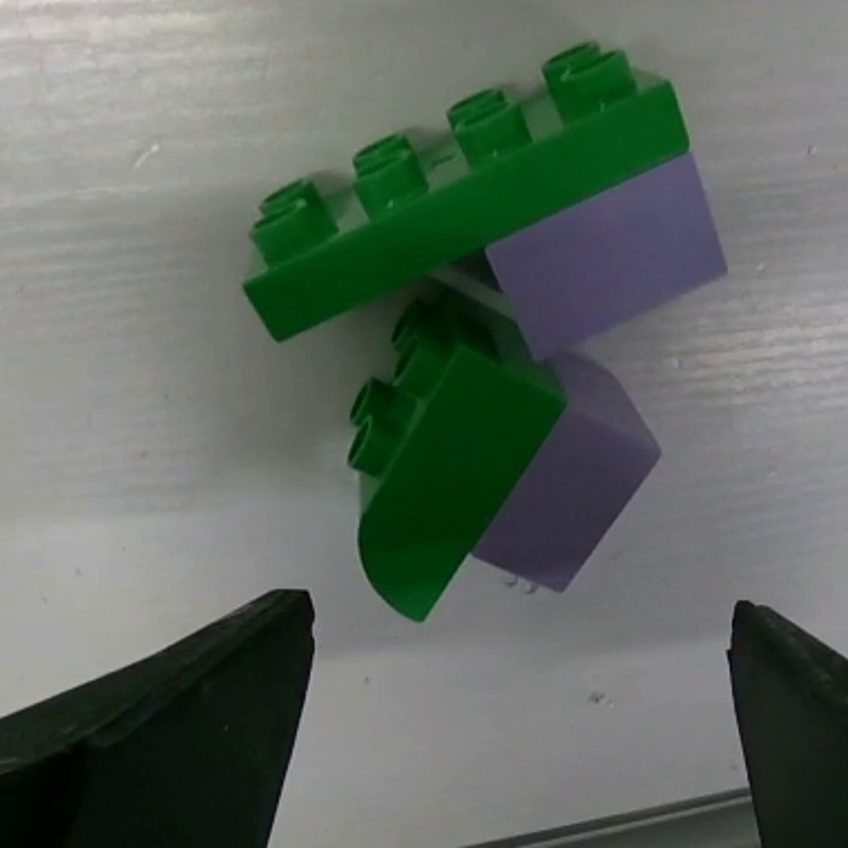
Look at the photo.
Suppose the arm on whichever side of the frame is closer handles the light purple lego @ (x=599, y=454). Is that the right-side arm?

Yes.

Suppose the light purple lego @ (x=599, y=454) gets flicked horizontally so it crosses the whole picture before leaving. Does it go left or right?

Left.

